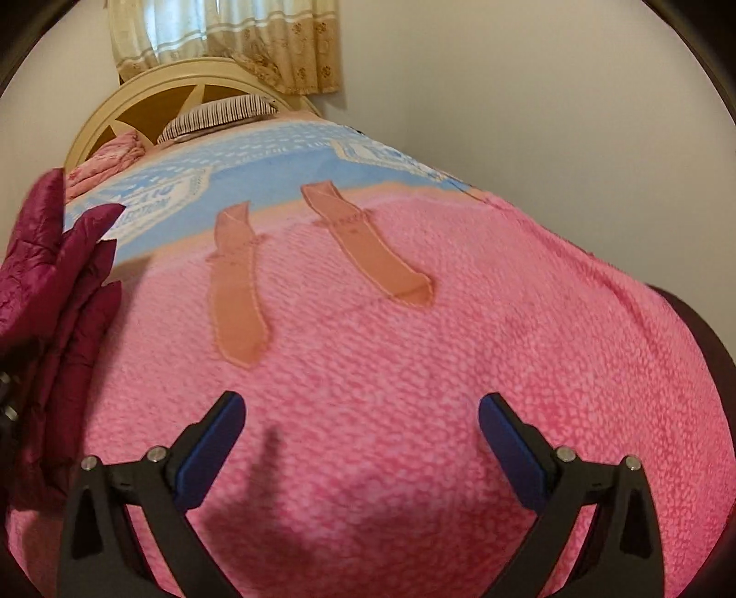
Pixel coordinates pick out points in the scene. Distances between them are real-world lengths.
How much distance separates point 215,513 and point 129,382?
0.360 feet

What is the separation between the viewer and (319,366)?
15.7cm

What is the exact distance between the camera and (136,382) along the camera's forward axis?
14.3cm

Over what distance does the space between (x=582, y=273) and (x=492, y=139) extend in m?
1.06

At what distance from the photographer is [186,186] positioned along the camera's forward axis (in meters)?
0.42

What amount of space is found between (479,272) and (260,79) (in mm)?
1683

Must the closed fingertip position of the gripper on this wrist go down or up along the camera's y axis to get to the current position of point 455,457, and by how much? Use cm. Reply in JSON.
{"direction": "down", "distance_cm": 3.2}

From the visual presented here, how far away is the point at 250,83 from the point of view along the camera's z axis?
3.595ft

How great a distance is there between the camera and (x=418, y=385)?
0.484 feet

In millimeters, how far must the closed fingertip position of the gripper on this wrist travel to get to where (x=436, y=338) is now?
65

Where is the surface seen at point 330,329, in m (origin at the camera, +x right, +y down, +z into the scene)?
(-0.018, 0.009, 0.176)

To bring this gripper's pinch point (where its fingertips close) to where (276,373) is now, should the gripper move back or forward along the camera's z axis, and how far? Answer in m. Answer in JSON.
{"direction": "forward", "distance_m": 0.024}

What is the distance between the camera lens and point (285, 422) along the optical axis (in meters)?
0.13

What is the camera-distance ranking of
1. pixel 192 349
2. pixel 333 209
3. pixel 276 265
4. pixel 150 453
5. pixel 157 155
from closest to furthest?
pixel 150 453
pixel 192 349
pixel 276 265
pixel 333 209
pixel 157 155

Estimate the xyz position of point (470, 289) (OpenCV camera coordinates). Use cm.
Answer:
(8.4, -1.9, 20.4)

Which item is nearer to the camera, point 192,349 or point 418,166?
point 192,349

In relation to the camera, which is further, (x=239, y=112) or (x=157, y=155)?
(x=239, y=112)

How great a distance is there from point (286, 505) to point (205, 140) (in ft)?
3.93

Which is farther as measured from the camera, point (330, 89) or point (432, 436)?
point (330, 89)

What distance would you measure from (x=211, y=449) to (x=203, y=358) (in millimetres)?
98

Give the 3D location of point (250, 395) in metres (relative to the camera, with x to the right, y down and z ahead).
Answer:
(-0.059, 0.044, 0.143)

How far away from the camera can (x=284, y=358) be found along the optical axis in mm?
160

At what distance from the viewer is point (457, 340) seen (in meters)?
0.17

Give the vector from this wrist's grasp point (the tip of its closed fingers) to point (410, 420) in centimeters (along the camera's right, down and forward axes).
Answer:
(2.4, 1.6, 0.4)

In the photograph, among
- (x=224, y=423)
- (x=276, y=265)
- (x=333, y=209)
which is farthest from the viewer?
(x=333, y=209)

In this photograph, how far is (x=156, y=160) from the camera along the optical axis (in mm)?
740

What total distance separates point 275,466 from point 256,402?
1.47 inches
